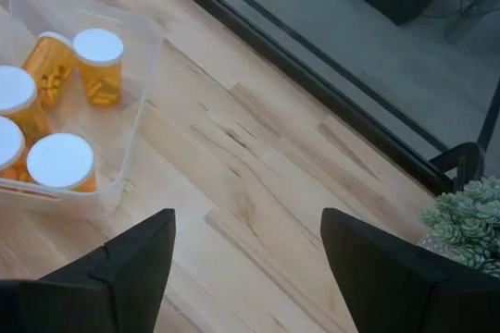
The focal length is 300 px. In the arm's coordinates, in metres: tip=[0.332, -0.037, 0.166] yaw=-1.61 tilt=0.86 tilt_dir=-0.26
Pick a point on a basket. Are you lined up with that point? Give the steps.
Basket: pixel (135, 79)
Going straight down, the gripper lands at: (181, 279)
Offset right in the picture: about -0.069 m
Offset up in the picture: about 0.225 m
Picture right, in the arm's axes = (cos(yaw), sin(yaw)) = (cos(-1.61), sin(-1.61)) = (-0.039, -0.999)
Picture up, in the arm's axes = (-sin(yaw), cos(yaw)) = (0.999, -0.039)
Move = offset right * picture right + offset up * picture up = -0.069 * (-0.039, -0.999) + 0.225 * (0.999, -0.039) = (0.227, 0.060) m
New position = tip + move = (0.332, -0.037) + (0.227, 0.060) = (0.559, 0.023) m
Distance to move = sqrt(0.227^2 + 0.060^2) = 0.235 m
Lined up (within 0.02 m)? 0.235 >= 0.02, so no
